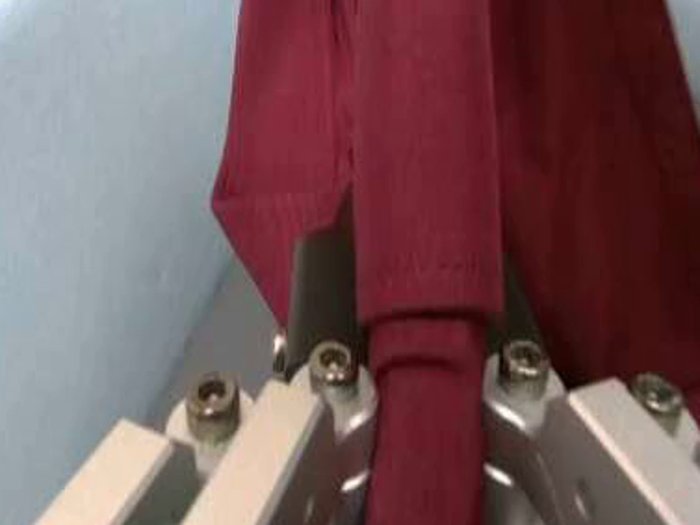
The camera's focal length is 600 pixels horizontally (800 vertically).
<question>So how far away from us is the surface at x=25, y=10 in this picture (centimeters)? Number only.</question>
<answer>51.9</answer>
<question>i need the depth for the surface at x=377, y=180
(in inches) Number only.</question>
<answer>4.3</answer>
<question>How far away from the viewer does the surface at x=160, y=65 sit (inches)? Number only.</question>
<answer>25.6</answer>
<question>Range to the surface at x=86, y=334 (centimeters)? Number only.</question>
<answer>59.8</answer>
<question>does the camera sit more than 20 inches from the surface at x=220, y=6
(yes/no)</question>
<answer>yes</answer>
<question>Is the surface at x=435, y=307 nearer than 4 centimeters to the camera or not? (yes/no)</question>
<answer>no</answer>
